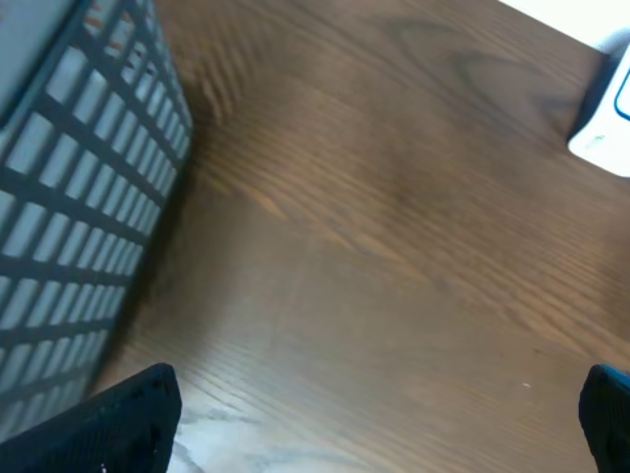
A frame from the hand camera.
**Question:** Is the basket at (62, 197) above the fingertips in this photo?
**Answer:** Yes.

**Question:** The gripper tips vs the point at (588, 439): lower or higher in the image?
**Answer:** The gripper tips are higher in the image.

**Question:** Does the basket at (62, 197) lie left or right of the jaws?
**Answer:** Hmm, left.

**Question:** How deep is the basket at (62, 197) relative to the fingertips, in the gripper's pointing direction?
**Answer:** About 13.5 cm, forward only.

